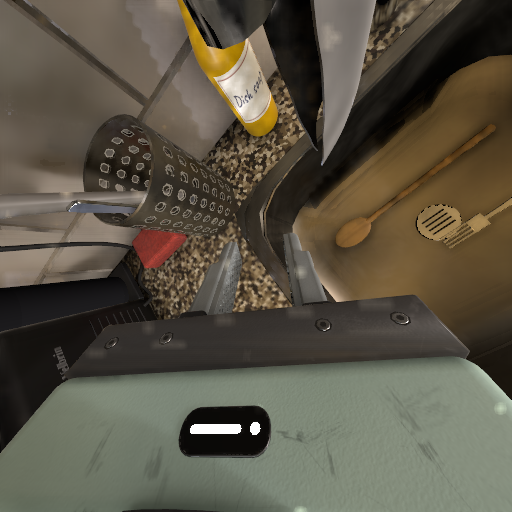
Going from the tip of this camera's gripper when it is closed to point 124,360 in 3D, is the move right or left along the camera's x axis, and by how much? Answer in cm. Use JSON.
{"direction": "left", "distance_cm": 4.5}

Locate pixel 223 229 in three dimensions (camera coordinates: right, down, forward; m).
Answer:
(-0.049, -0.040, 0.293)

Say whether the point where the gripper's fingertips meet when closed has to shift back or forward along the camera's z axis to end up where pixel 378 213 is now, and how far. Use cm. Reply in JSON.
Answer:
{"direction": "forward", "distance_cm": 19.2}

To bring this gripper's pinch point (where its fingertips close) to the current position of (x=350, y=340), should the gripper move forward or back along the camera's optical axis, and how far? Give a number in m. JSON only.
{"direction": "back", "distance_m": 0.102}

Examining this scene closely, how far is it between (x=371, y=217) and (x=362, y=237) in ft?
0.13

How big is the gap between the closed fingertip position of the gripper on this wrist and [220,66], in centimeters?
16.2

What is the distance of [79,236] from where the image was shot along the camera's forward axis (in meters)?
0.28

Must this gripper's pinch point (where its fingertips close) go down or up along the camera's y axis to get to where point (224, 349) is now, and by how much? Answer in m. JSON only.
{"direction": "down", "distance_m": 0.033}

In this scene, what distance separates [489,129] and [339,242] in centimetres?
26.2

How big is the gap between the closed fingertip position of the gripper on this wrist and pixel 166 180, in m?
0.11

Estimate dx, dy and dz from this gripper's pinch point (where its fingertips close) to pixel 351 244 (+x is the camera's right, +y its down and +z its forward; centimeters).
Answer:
(17.5, -1.6, 21.1)

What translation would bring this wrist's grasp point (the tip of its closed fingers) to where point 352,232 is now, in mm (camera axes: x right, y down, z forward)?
(176, -38, 208)

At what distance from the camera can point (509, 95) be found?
0.29 metres

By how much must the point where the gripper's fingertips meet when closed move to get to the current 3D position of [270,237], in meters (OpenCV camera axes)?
(0.016, -0.021, 0.126)

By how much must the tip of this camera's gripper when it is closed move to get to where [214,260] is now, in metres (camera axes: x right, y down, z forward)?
(-0.069, 0.013, 0.149)

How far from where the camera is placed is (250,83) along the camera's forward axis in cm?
19.0

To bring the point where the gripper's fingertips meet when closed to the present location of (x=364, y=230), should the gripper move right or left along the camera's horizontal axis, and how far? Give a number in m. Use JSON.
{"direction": "right", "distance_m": 0.194}

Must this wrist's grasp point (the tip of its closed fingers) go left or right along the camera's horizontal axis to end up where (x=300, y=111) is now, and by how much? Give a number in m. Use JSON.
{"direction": "right", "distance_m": 0.026}

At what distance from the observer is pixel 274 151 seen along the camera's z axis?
261 mm

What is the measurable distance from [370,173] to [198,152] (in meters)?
0.31
